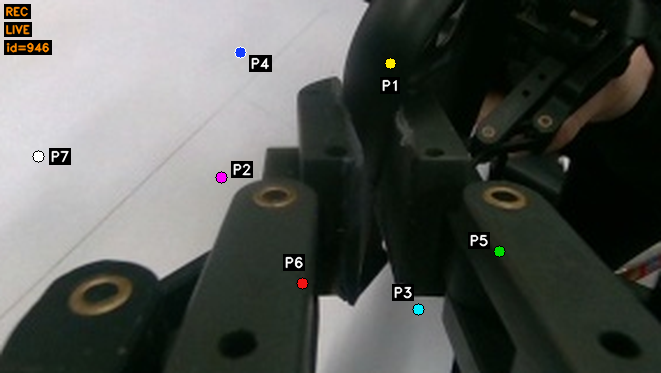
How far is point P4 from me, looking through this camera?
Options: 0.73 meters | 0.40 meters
0.40 meters
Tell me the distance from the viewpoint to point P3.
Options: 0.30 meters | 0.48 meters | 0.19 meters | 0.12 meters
0.30 meters
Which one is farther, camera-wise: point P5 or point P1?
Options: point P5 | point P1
point P1
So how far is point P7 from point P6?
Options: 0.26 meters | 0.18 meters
0.26 meters
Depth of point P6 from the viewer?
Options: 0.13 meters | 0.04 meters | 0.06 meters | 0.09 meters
0.06 meters
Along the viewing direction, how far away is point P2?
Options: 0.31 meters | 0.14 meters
0.31 meters
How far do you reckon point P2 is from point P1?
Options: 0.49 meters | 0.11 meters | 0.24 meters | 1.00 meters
0.24 meters
